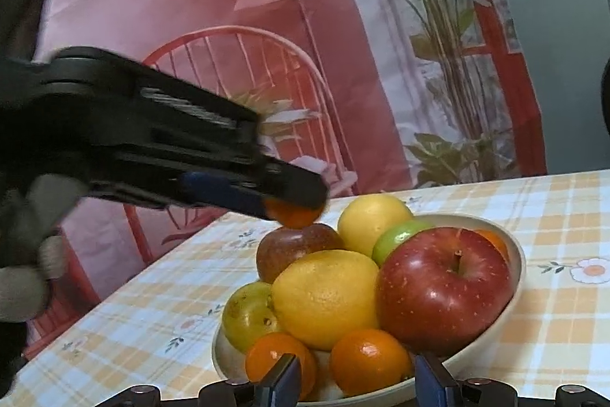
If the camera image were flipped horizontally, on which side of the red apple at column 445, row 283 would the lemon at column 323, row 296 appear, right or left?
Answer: Right.
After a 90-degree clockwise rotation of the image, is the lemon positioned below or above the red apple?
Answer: Above.
